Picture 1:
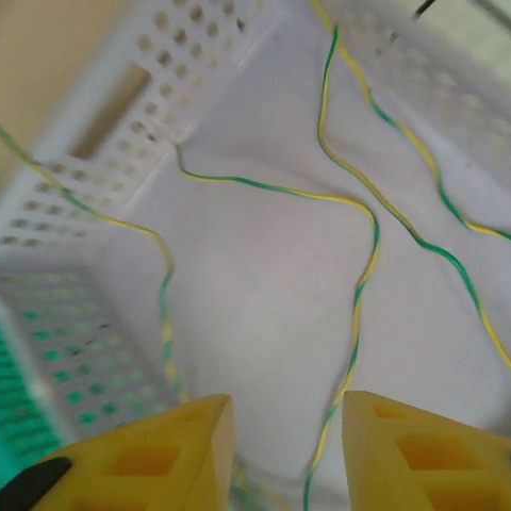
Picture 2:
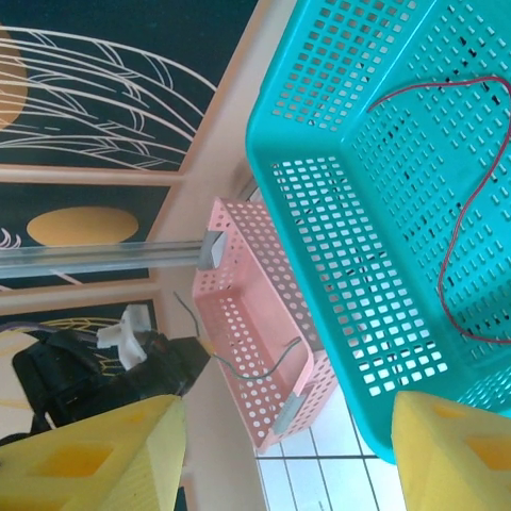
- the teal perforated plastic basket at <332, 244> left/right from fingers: 0.048 metres to the right
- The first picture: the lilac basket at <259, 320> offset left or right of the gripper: 0.015 metres to the left
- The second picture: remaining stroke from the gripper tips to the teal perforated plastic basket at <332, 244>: 0.297 metres
